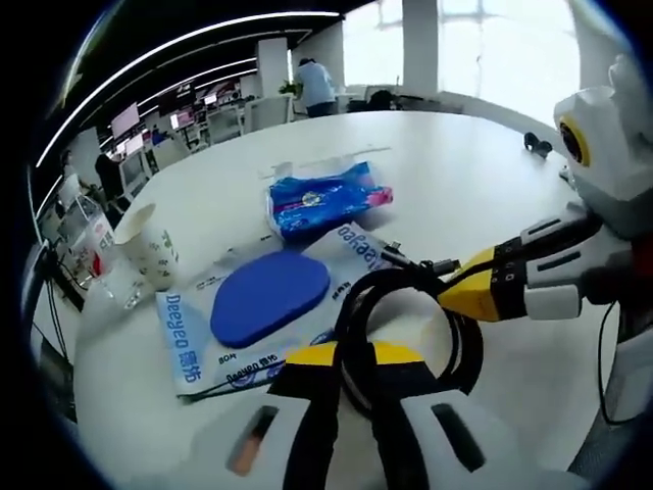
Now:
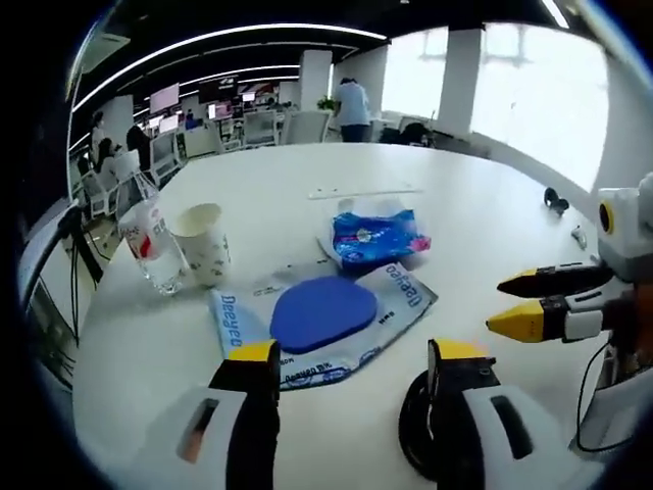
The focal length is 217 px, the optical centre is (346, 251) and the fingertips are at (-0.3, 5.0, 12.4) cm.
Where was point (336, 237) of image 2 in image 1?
[277, 207]
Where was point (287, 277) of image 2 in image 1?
[229, 262]
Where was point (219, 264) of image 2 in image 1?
[164, 264]
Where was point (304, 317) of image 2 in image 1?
[245, 304]
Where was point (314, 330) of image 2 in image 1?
[256, 317]
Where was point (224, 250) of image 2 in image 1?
[167, 248]
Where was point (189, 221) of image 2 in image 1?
[132, 227]
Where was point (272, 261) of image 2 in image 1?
[220, 250]
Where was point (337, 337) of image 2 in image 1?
[281, 322]
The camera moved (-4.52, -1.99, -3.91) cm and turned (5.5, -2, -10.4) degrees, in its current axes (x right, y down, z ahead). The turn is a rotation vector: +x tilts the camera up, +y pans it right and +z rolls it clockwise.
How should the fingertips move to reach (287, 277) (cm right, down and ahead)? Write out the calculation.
In image 1: (229, 262)
Lens distortion: too large to triangulate
Estimated depth ≈ 23.3 cm
Right of the camera ≈ -6.6 cm
Down from the camera ≈ 2.9 cm
From the fingertips = (right, down, depth) - fingertips = (-6.6, 2.9, 23.3) - (-0.3, 5.0, 12.4) = (-6.3, -2.1, 10.9) cm
Would closing now pinch that exact spot? no
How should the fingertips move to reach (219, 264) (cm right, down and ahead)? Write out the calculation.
In image 1: (164, 264)
Lens distortion: too large to triangulate
Estimated depth ≈ 21.6 cm
Right of the camera ≈ -14.5 cm
Down from the camera ≈ 1.5 cm
From the fingertips = (right, down, depth) - fingertips = (-14.5, 1.5, 21.6) - (-0.3, 5.0, 12.4) = (-14.2, -3.5, 9.2) cm
Would closing now pinch that exact spot? no
